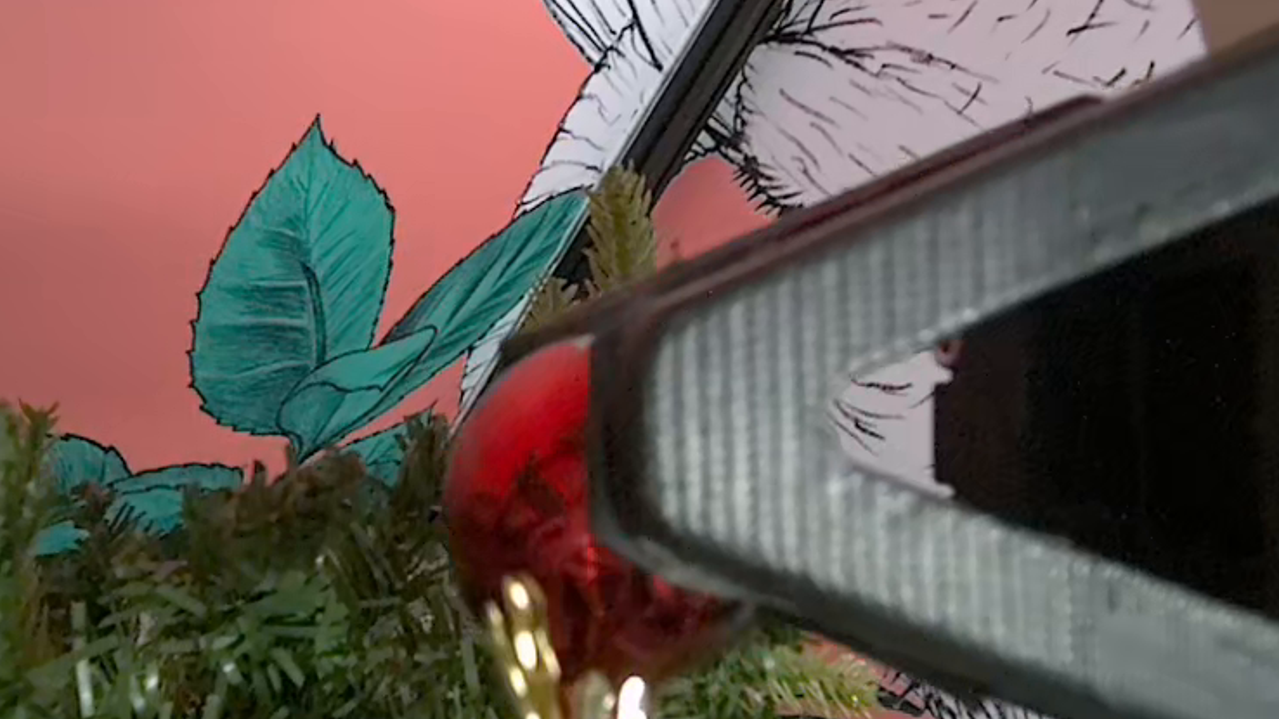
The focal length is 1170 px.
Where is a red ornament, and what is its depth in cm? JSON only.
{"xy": [517, 475], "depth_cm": 9.1}
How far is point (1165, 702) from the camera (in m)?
0.08
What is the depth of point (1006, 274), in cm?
8.1
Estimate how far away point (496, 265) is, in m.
0.85
